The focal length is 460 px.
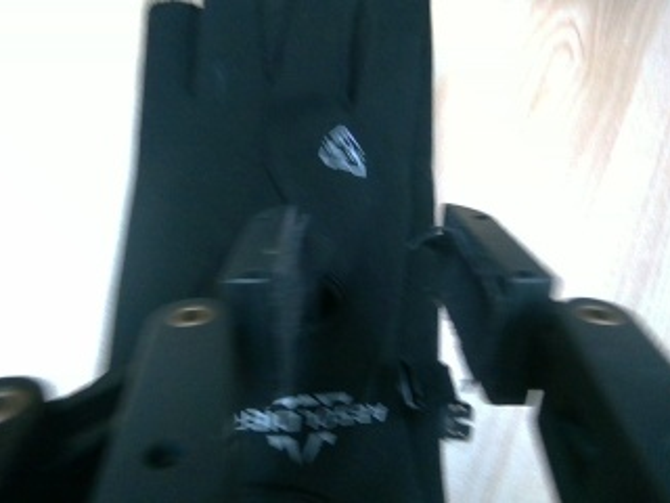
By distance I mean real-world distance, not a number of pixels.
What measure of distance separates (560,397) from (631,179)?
152 millimetres

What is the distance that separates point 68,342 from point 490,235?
12.8 cm

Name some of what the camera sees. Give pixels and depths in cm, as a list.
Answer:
- glove [315,103]: 17.1 cm

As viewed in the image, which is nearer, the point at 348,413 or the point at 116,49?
the point at 348,413

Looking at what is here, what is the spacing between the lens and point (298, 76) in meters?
0.173

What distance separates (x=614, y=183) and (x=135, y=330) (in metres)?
0.186

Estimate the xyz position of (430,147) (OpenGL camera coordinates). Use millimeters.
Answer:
(36, 39, -172)

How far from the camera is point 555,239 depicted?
17.0 centimetres

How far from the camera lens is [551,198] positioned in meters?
0.175

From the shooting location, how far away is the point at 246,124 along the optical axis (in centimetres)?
16.7

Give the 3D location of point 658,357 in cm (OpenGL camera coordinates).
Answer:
(4.6, -1.5, -6.4)

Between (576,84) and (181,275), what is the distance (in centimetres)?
18.0

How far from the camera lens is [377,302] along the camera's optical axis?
0.484 feet

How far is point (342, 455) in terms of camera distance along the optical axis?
12.9cm

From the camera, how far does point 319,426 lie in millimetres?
129

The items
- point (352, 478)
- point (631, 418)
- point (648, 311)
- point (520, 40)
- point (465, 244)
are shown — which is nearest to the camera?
point (631, 418)

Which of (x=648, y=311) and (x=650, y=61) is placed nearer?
(x=648, y=311)

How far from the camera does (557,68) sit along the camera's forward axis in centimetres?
19.7
